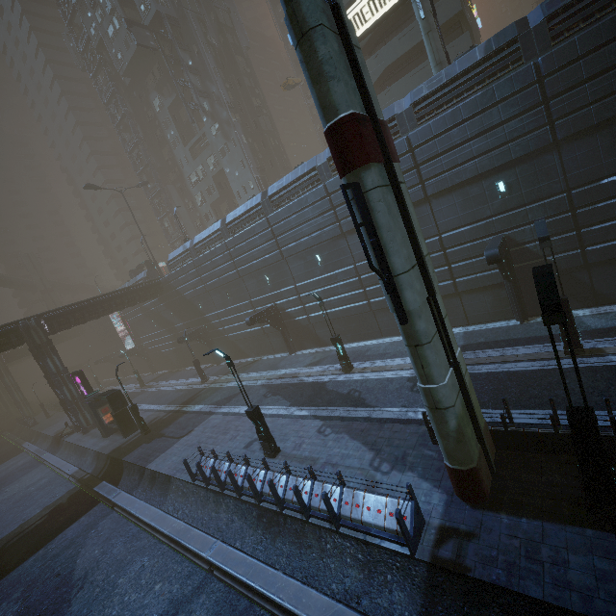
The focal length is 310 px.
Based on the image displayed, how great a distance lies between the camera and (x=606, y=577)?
232 inches

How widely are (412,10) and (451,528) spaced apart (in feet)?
116

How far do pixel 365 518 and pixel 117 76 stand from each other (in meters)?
65.2

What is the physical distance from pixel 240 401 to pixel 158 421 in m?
8.33

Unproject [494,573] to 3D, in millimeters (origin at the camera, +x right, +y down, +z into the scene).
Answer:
(4030, 5737, 6664)

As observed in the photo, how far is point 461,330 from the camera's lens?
1906 centimetres

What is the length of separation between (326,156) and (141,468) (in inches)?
910

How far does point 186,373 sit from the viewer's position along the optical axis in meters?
38.3

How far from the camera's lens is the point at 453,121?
1592cm

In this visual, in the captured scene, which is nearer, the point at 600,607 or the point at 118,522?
the point at 600,607

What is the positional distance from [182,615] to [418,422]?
10.2m

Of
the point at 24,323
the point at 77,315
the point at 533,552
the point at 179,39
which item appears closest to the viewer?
the point at 533,552

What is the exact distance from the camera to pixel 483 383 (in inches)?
517

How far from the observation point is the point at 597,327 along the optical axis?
13.8m

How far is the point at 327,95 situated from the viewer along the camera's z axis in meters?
6.58

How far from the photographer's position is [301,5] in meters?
6.24

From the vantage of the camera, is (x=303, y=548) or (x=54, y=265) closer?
(x=303, y=548)

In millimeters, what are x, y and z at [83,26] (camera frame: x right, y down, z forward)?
(-37054, -46417, 50781)

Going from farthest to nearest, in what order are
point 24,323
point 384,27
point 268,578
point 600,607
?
point 24,323
point 384,27
point 268,578
point 600,607

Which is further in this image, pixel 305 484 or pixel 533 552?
pixel 305 484

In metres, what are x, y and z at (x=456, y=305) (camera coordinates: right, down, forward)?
(9.34, -0.15, 19.34)

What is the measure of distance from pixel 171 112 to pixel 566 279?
5415cm

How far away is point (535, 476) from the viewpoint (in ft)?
27.4
